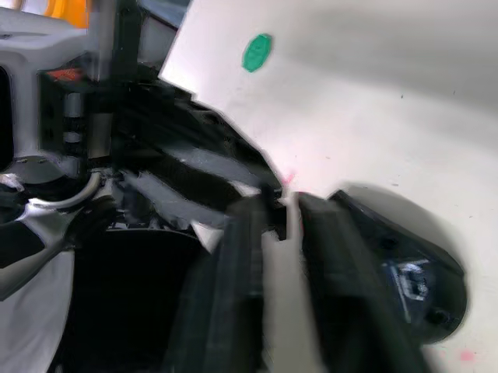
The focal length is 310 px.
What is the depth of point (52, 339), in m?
0.551
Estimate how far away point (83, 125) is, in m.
0.115
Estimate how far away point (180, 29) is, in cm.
60.1
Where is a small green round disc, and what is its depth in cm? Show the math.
Pixel: (257, 52)
Opposite edges: (247, 71), (266, 33)
Span in pixels = √((266 − 247)² + (71 − 33)²) = 42 px
Actual span ≈ 4.7 cm
Distance = focal length × actual span / span in pixels = 310 × 4.7 / 42 = 34.7 cm
